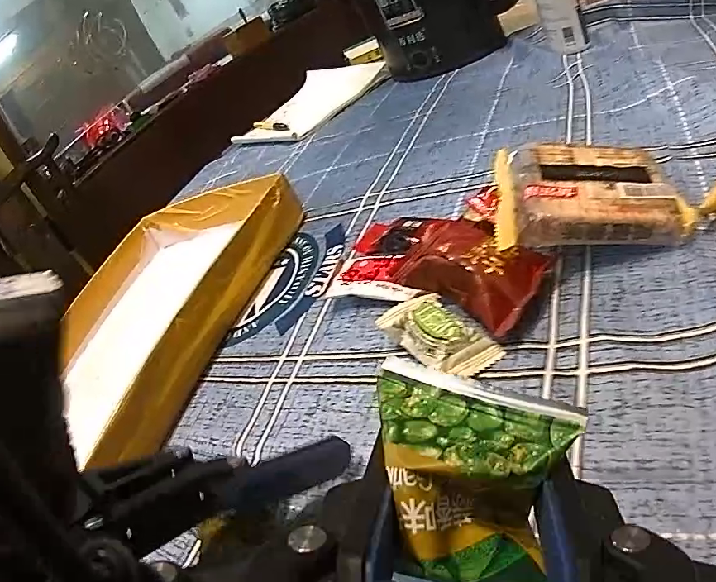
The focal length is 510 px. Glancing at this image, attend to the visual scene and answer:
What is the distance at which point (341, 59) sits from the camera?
5.477 ft

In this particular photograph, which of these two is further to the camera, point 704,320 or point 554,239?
point 554,239

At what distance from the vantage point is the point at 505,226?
8.93 inches

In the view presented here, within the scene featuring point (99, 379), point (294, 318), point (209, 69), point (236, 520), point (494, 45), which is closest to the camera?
point (236, 520)

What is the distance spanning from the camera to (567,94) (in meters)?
0.38

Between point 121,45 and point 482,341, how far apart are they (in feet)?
5.47

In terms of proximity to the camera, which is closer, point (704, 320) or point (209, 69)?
point (704, 320)

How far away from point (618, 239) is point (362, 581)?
19.8 centimetres

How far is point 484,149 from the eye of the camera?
36.3 cm

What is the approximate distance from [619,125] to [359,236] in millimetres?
200

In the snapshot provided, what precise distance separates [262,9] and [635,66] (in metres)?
1.55

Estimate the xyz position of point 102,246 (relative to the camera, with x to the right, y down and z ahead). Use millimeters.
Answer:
(-759, -132, 1364)

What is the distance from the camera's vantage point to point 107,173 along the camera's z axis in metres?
1.33

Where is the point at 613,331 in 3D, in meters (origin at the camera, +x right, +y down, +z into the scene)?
(0.106, 0.017, 0.193)

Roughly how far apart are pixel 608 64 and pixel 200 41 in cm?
160.5

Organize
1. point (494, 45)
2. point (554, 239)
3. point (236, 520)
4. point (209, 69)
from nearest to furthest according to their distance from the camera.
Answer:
point (236, 520) → point (554, 239) → point (494, 45) → point (209, 69)

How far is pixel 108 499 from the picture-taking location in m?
0.16

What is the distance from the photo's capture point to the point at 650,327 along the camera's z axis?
186 mm

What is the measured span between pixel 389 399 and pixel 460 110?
0.39 m

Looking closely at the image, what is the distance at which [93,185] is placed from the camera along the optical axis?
1310 mm

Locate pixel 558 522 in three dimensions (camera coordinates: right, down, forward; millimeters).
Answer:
(33, 40, 76)

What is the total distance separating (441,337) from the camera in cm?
21.8

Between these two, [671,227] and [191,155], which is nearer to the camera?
[671,227]
